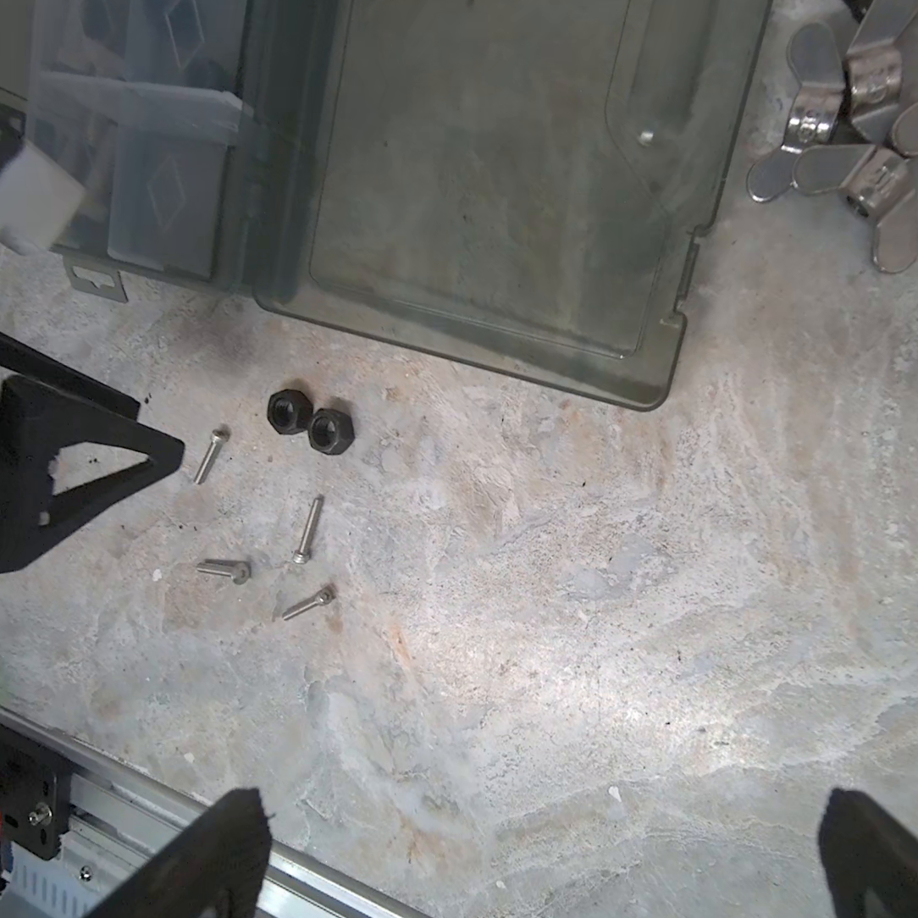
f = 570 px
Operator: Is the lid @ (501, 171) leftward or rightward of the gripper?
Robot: Left
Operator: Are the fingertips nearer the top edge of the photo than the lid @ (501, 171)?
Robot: No
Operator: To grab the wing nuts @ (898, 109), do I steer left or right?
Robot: Right
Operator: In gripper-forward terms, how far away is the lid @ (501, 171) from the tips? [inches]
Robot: 9.4 in
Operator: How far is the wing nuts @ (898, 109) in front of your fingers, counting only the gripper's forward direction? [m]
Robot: 0.177 m
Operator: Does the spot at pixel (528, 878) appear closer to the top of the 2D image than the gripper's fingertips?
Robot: No
